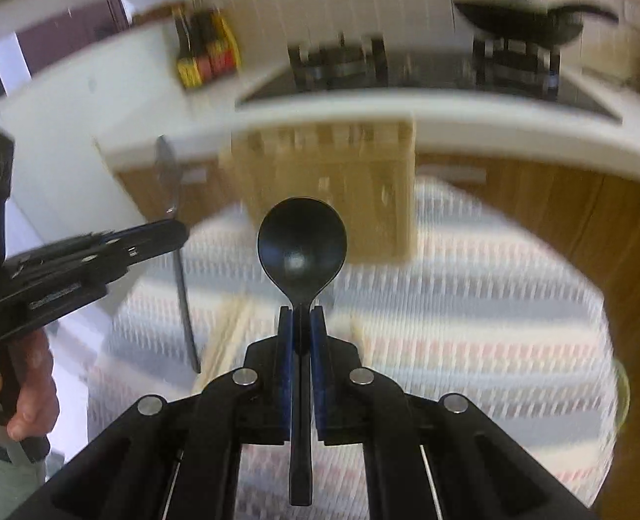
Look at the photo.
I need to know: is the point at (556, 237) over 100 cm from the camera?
no

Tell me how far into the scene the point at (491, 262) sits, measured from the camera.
29.6 cm

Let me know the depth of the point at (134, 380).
28.6 cm

